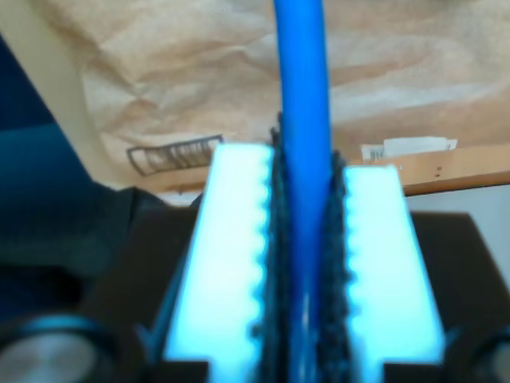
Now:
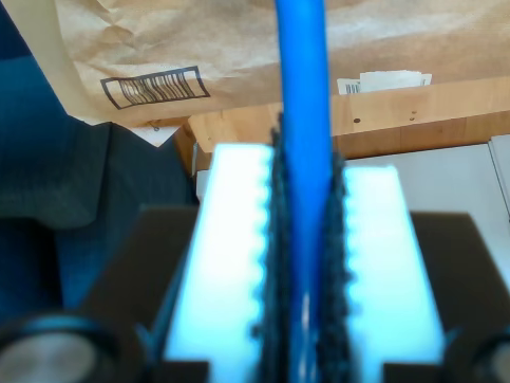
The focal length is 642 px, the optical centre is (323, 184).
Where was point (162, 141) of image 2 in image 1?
[185, 204]
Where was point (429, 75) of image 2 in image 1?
[454, 140]
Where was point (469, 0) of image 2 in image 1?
[494, 70]
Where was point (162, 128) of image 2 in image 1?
[185, 192]
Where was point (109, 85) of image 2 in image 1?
[134, 154]
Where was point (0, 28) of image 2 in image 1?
[28, 97]
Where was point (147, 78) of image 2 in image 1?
[172, 147]
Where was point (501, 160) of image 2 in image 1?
out of view
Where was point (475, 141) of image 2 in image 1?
[501, 183]
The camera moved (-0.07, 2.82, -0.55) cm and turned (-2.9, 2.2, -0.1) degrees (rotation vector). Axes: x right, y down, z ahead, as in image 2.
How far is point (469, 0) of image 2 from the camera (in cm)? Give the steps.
In image 1: (494, 70)
Lens distortion: small
With the camera's turn undone = (494, 70) rotated by (2.9, -2.2, 0.1) degrees = (470, 38)
Parallax in y = 38 - 0 = 38 px
Pixels from centre = 38 - 184 = -146 px
Depth = (focal length * move down - pixels from centre * move ahead) / parallax = (642 * 2.82 - (-146) * (-0.55)) / 38 = (1810.44 - 80.3) / 38 = 1730.14 / 38 = 45.5 cm
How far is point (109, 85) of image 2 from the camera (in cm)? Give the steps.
In image 1: (134, 154)
Lens distortion: small
With the camera's turn undone = (134, 154) rotated by (2.9, -2.2, 0.1) degrees = (106, 120)
Parallax in y = 120 - 85 = 35 px
Pixels from centre = 120 - 184 = -64 px
Depth = (focal length * move down - pixels from centre * move ahead) / parallax = (642 * 2.82 - (-64) * (-0.55)) / 35 = (1810.44 - 35.2) / 35 = 1775.24 / 35 = 50.7 cm
